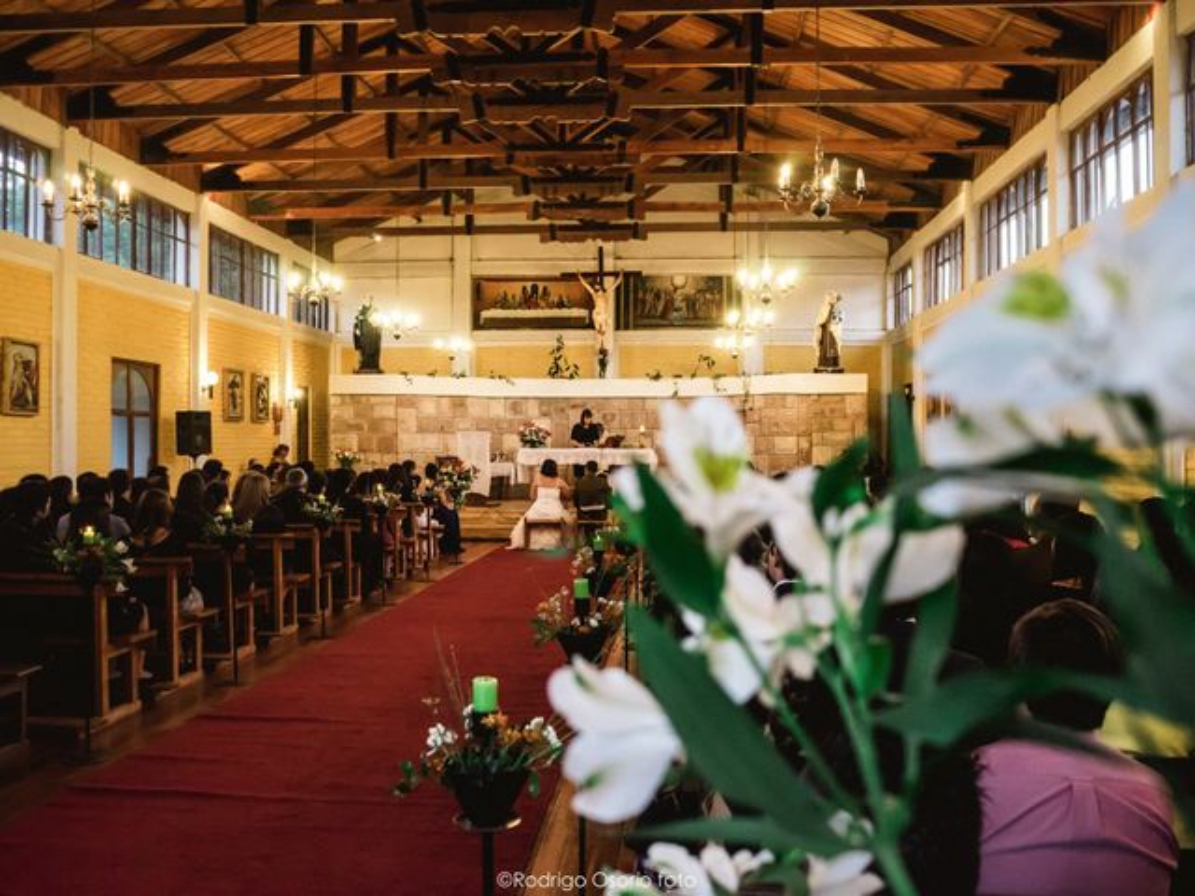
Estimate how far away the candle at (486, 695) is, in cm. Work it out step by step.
Edges: (484, 675), (484, 714)
Physical span ≈ 10.1 cm
Span in pixels = 714 - 675 = 39 px
Focal length ≈ 1070 px
Depth = focal length · physical span / span in pixels = 1070 · 10.1 / 39 = 277.1 cm
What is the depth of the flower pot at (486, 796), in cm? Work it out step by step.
Edges: (446, 785), (525, 785)
Physical span ≈ 20.0 cm
Span in pixels = 525 - 446 = 79 px
Depth = focal length · physical span / span in pixels = 1070 · 20.0 / 79 = 270.9 cm
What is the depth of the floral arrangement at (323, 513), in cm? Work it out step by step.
Edges: (302, 511), (340, 511)
Physical span ≈ 32.7 cm
Span in pixels = 340 - 302 = 38 px
Depth = focal length · physical span / span in pixels = 1070 · 32.7 / 38 = 920.8 cm
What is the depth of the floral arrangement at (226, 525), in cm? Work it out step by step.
Edges: (205, 528), (252, 528)
Physical span ≈ 31.3 cm
Span in pixels = 252 - 205 = 47 px
Depth = focal length · physical span / span in pixels = 1070 · 31.3 / 47 = 712.6 cm
